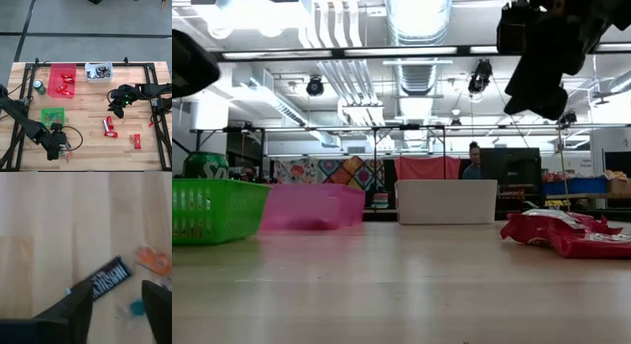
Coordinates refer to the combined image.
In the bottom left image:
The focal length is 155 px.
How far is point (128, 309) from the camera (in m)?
0.178
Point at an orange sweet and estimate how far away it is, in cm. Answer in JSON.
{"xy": [154, 260], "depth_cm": 18.9}
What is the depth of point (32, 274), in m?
0.173
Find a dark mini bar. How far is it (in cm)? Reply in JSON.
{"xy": [111, 277], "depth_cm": 17.3}
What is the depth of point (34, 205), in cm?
18.5
